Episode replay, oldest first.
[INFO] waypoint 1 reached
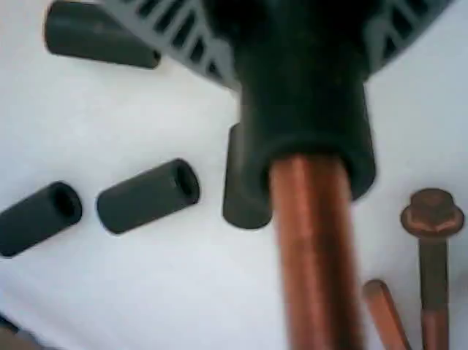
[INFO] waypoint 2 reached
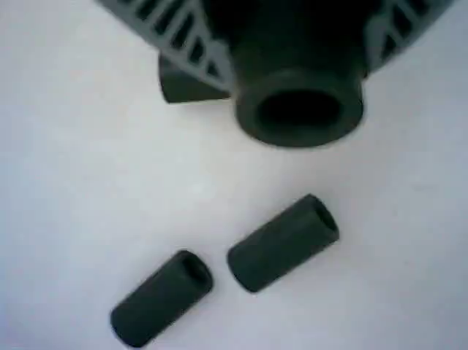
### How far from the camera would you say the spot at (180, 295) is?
~7.7 inches

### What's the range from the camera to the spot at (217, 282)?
~9.0 inches

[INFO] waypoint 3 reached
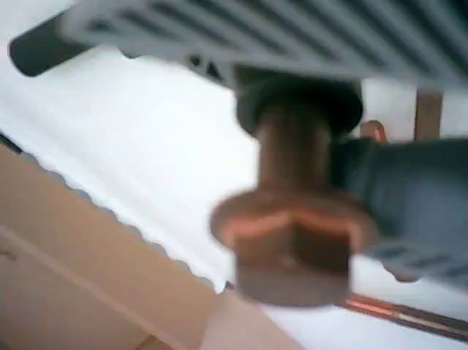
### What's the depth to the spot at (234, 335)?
~9.6 inches

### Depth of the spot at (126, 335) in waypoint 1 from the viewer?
~8.3 inches

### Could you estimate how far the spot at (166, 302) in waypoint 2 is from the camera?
~7.7 inches

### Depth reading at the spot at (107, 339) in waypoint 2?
~8.5 inches

